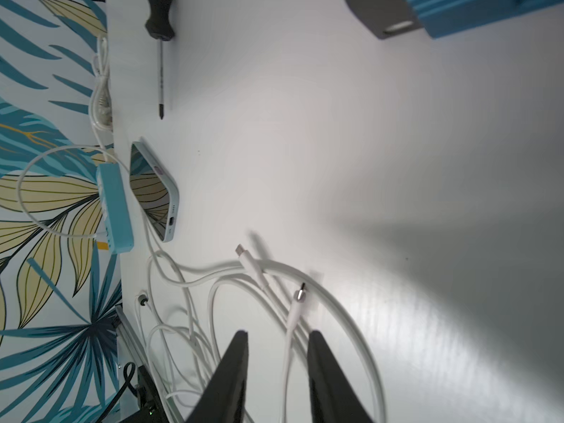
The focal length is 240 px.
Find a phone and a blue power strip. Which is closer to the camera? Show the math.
Phone: at (155, 189), depth ≈ 30.2 cm
Blue power strip: at (112, 196), depth ≈ 43.9 cm
Compare the depths: 30.2 < 43.9
Closer to the camera: phone
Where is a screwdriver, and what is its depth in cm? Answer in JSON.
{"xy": [157, 25], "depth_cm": 24.1}
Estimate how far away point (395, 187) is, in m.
0.112
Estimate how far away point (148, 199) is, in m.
0.322
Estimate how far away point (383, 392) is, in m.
0.123
